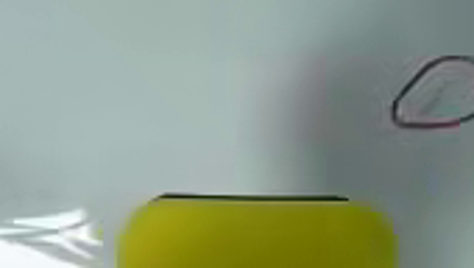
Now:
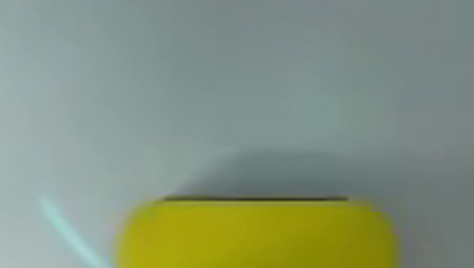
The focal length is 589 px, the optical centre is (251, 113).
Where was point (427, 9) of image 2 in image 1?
out of view
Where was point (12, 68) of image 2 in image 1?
out of view
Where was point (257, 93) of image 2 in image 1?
out of view
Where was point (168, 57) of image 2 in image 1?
out of view
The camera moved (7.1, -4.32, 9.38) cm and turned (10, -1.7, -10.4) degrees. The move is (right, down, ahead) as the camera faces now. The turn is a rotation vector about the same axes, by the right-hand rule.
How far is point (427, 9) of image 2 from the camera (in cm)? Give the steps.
Match in image 1: out of view, so can't triangulate
Estimated depth ~ 13.3 cm
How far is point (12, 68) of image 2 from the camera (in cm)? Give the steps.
Match in image 1: out of view, so can't triangulate
Estimated depth ~ 13.2 cm
